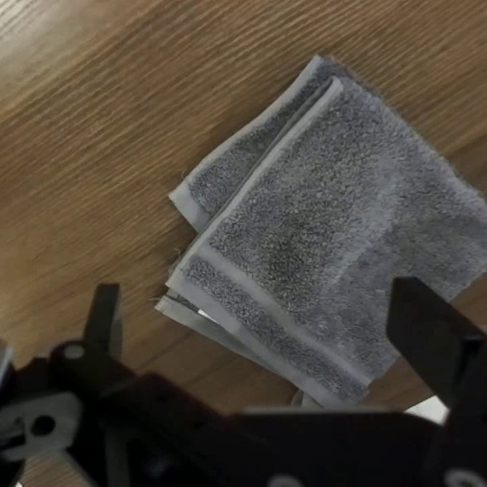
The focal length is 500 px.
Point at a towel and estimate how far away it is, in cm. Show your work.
Position in the image: (322, 217)
Opposite edges: (227, 347), (418, 135)
Size in pixels = sqrt((418 - 227)^2 + (347 - 135)^2) = 285 px
Physical size: about 18.0 cm
Depth = focal length * physical size / size in pixels = 500 * 18.0 / 285 = 31.6 cm
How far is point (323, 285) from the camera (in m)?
0.32
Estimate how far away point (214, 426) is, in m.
0.08
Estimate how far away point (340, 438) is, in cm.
8.8
